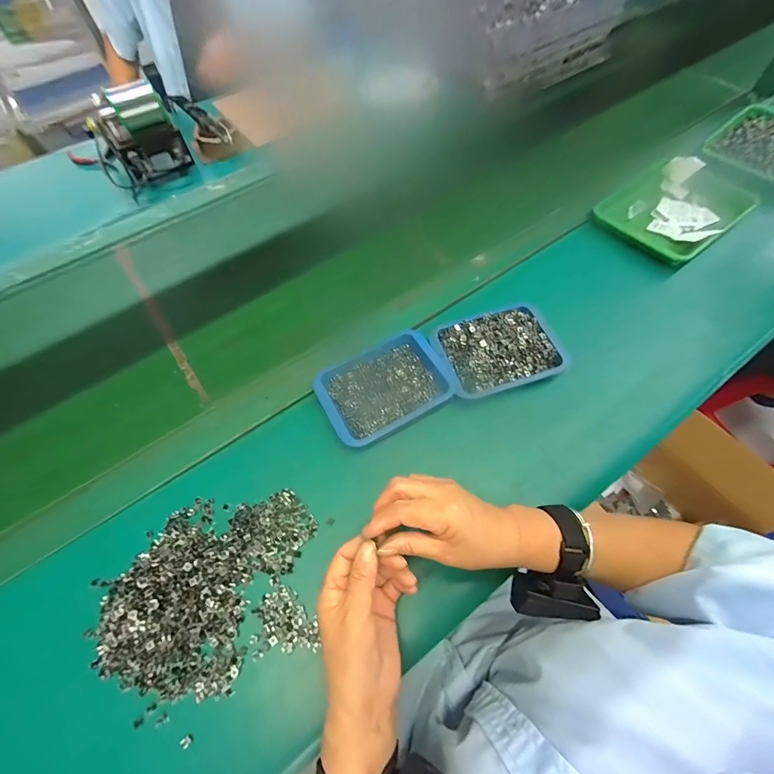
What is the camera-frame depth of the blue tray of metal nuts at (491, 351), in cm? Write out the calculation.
Edges: (449, 366), (550, 334)
Physical size across the view ≈ 13.7 cm
Apparent size = √((550 - 449)² + (366 - 334)²) = 106 px
Focal length ≈ 360 px
Depth = focal length · physical size / apparent size = 360 · 13.7 / 106 = 46.5 cm
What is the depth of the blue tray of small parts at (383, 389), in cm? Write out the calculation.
Edges: (327, 418), (439, 358)
Physical size across the view ≈ 16.2 cm
Apparent size = √((439 - 327)² + (418 - 358)²) = 127 px
Depth = focal length · physical size / apparent size = 360 · 16.2 / 127 = 45.9 cm
